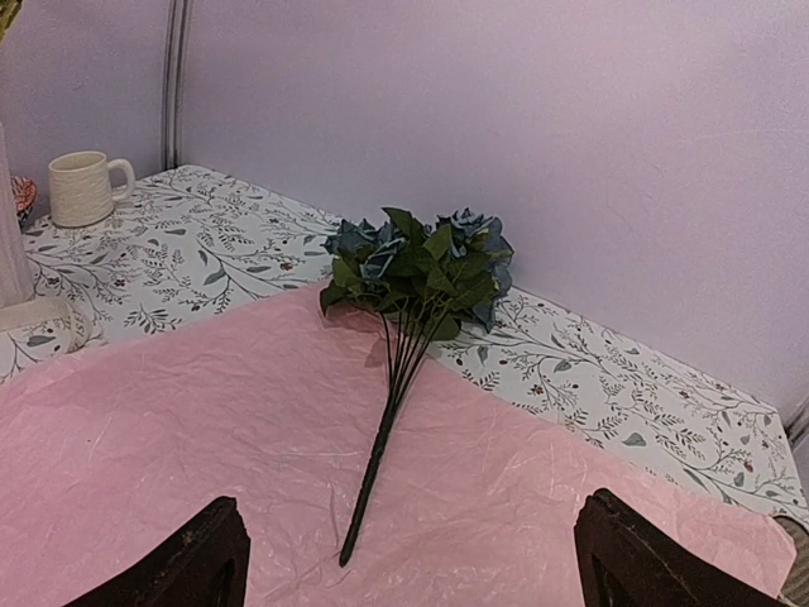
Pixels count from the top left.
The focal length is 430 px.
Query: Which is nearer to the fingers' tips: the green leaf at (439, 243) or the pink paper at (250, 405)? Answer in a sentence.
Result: Pretty sure it's the pink paper.
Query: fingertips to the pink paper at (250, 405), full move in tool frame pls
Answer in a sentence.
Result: It's 125 mm to the left, 126 mm down and 196 mm forward in the gripper's frame.
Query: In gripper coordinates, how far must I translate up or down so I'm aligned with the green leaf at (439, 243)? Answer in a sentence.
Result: The gripper's vertical error to the green leaf at (439, 243), expressed in its own frame, is 46 mm down.
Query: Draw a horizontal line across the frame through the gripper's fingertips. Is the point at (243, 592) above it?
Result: No.
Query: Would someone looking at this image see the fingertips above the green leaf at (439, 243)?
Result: No.
